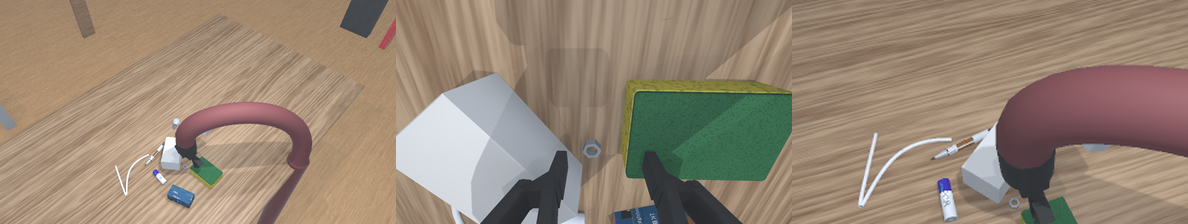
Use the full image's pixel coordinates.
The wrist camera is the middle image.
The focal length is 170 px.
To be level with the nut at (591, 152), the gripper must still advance 37 mm.
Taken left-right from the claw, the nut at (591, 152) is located 11 mm left.
